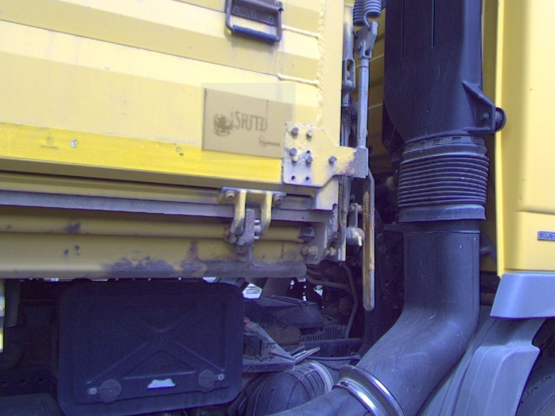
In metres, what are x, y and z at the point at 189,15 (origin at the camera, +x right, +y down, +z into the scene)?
(-0.18, -0.37, 1.16)

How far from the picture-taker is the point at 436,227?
161 cm

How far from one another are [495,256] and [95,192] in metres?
1.10

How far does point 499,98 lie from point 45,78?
1.26 meters

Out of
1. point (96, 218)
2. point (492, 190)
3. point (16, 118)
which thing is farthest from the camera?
point (492, 190)

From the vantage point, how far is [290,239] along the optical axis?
277 centimetres

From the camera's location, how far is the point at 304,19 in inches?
50.0

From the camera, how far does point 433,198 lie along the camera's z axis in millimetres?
1583

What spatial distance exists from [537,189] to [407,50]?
1.91ft

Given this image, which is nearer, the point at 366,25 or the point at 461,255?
the point at 366,25

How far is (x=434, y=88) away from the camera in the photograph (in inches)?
71.1

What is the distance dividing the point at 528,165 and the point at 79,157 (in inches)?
44.5

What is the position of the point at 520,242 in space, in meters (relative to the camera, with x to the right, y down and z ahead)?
(0.72, 0.10, 1.60)

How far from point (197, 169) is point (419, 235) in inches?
26.9

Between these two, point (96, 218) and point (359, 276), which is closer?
point (96, 218)

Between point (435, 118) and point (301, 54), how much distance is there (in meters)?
0.60

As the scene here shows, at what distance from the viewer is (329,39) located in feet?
4.14

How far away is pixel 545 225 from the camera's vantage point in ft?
5.38

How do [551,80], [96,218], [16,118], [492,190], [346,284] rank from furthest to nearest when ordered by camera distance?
[346,284] → [492,190] → [551,80] → [16,118] → [96,218]

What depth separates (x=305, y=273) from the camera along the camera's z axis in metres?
2.80

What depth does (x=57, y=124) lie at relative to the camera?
1325mm

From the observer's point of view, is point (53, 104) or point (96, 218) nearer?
point (96, 218)

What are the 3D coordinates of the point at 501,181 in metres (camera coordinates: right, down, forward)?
(0.68, -0.08, 1.65)
